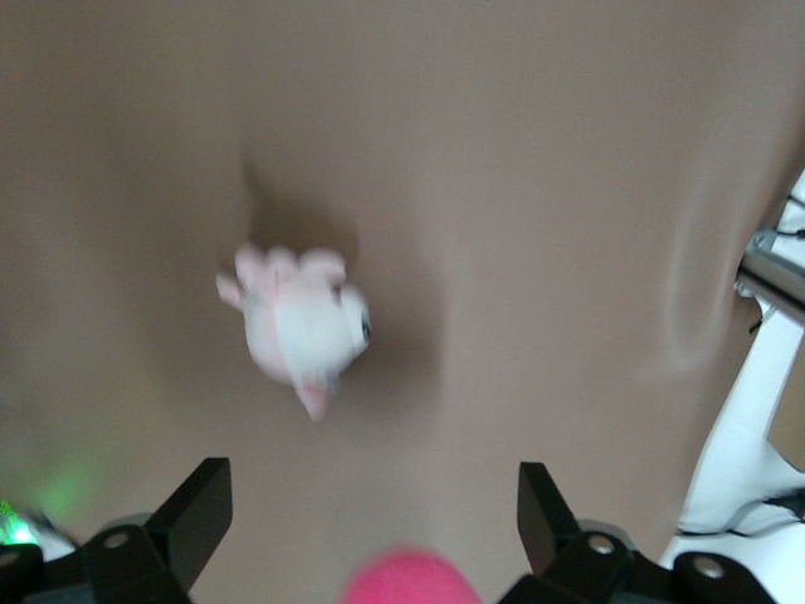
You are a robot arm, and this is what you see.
What horizontal-and-vertical displacement aligns the gripper with the ear near column 322, row 263? Answer in cm. Reply in plain English.
Approximately 7.8 centimeters left and 7.7 centimeters up.
What horizontal-and-vertical displacement aligns the gripper with the pink toy near column 306, row 320? Answer in cm. Reply in plain English.
Approximately 8.0 centimeters left and 2.7 centimeters up.
How far does the TCP still need to travel forward to reach the level of the ear near column 322, row 263? Answer in cm. Reply in plain English.
35.7 centimeters in the pointing direction.
